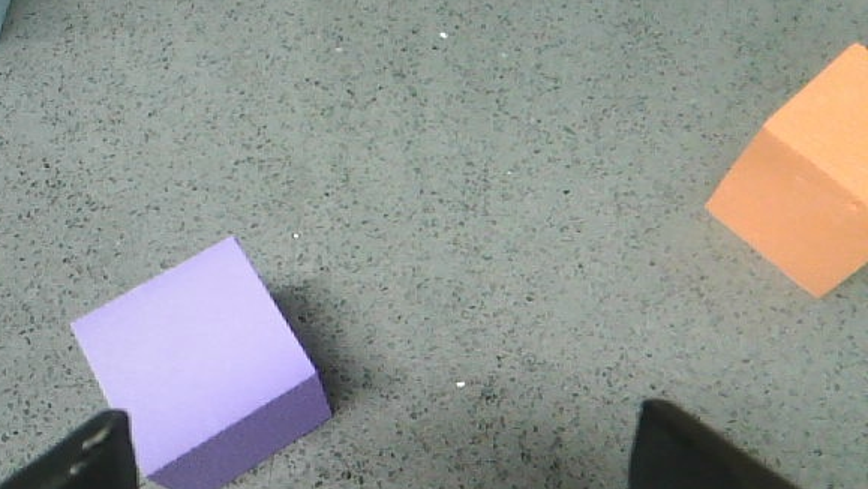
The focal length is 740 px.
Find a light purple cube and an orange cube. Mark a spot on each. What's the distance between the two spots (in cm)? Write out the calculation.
Light purple cube: pixel (194, 351), depth ≈ 24.2 cm
Orange cube: pixel (793, 197), depth ≈ 28.4 cm
Difference in the image plane ≈ 22.5 cm
Depth difference = 28.4 - 24.2 = 4.2 cm
Straight-line distance = √(difference in the image plane² + depth difference²) = √(22.5² + 4.2²) = 22.9 cm
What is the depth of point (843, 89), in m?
0.280
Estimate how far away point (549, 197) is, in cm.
33.2
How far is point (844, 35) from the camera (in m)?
0.368
